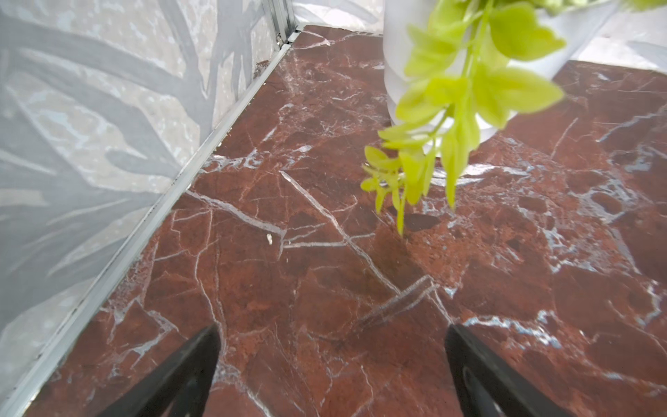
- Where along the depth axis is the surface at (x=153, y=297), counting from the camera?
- Approximately 0.177 metres.
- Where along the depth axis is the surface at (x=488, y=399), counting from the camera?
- Approximately 0.080 metres.
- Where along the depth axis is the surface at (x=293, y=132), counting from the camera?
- Approximately 0.244 metres.
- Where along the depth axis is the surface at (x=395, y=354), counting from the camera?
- Approximately 0.148 metres.
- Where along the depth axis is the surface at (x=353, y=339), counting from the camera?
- Approximately 0.154 metres.
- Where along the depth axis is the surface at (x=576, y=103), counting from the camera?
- Approximately 0.231 metres.
